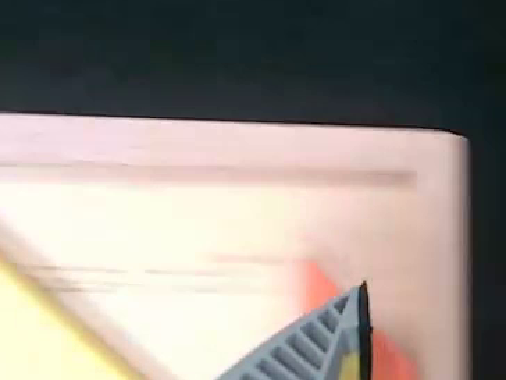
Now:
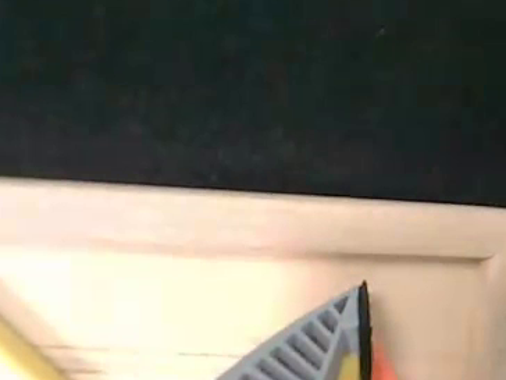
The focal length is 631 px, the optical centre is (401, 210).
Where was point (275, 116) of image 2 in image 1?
[229, 53]
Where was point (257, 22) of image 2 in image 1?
out of view
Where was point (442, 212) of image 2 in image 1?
[380, 134]
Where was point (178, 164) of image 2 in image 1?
[144, 97]
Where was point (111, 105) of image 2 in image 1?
[83, 45]
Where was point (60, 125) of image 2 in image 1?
[38, 64]
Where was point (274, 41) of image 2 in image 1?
out of view
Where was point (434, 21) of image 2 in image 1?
out of view
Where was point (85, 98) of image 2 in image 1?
[59, 39]
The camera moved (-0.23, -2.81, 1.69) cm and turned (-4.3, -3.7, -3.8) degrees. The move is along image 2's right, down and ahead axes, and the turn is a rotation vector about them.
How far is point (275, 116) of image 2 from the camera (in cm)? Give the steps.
Same point in image 1: (229, 53)
Lens distortion: small
Corrected for the turn = (229, 53) rotated by (4.3, 3.7, 3.8) degrees = (281, -5)
Parallax in y = -5 - 116 = -121 px
Pixels from centre = -5 - 210 = -215 px
Depth = (focal length * move down - pixels from centre * move ahead) / parallax = (631 * (-2.81) - (-215) * 1.69) / (-121) = (-1773.11 - (-363.35)) / (-121) = -1409.76 / (-121) = 11.7 cm
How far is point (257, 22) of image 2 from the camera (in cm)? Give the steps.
Same point in image 1: out of view, so can't triangulate
Depth by eye: about 11.5 cm
